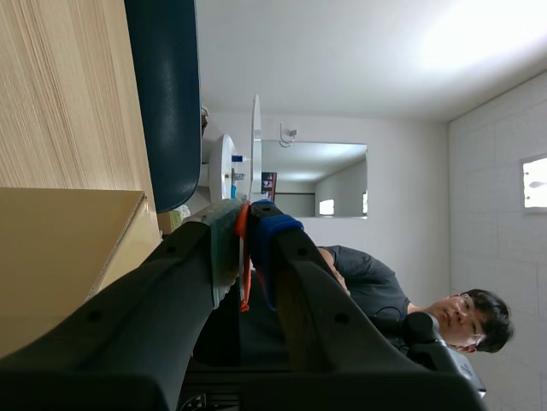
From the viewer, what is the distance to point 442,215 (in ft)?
9.148

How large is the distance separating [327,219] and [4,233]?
266.4 centimetres

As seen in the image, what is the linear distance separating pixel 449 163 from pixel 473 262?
844 millimetres

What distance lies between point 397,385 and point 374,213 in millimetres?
2847

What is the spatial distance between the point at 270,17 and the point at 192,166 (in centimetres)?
122.6

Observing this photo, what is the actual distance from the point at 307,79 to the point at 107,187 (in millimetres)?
1965

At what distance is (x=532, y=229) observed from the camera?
1989 mm

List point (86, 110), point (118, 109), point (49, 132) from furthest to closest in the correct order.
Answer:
point (118, 109)
point (86, 110)
point (49, 132)

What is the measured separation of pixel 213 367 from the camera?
849 mm

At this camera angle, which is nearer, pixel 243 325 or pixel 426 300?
pixel 243 325

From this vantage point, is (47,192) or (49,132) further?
(49,132)

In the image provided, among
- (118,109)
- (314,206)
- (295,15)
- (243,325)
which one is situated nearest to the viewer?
(118,109)

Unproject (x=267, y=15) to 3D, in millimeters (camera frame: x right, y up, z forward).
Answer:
(-54, 869, 1538)

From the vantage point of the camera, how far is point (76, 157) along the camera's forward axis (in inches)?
12.63

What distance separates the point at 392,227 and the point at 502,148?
0.971 m

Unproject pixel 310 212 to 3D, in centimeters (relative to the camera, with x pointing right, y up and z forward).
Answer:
(29.3, -8.4, 307.4)

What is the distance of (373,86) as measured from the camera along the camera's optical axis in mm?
2222

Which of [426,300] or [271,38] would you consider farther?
[426,300]

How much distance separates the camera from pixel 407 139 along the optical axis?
2801 mm

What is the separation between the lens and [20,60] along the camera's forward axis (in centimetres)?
24.0

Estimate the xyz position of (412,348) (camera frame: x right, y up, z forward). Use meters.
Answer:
(0.375, -0.405, 0.931)

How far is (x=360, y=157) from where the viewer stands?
2.880m

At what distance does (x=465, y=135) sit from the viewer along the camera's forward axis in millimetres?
2602
